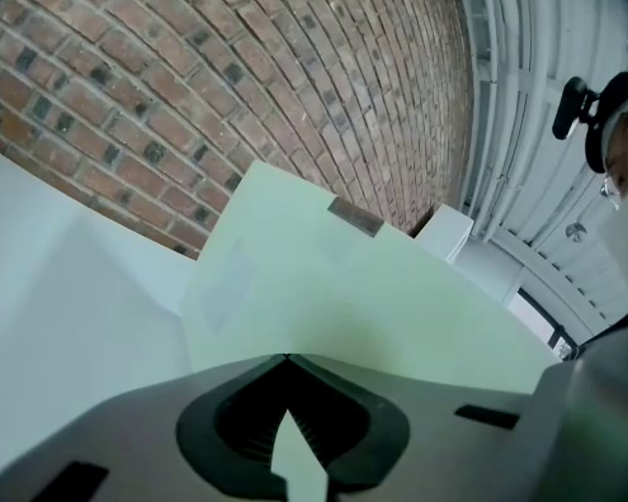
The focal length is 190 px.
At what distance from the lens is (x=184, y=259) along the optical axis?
0.423 metres

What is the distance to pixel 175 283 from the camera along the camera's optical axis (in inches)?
12.74

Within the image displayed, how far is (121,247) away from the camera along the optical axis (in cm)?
25.4

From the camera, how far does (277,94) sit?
375 millimetres

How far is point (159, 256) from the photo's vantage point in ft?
1.111

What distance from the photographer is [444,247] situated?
3.863 ft

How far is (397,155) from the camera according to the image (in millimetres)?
775

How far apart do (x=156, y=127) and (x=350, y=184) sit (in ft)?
2.039

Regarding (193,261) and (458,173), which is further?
(458,173)

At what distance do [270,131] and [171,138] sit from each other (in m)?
0.229

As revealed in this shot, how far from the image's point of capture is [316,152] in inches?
21.06

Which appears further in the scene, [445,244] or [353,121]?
[445,244]

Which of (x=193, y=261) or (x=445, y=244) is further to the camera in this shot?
(x=445, y=244)

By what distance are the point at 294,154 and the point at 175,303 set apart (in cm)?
46.6

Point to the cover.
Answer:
[330, 303]

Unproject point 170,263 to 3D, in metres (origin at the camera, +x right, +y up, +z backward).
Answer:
(-0.321, -0.025, -0.360)

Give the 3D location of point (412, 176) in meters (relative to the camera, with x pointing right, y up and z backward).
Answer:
(0.536, 0.398, -0.955)

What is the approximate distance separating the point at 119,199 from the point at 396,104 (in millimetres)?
905
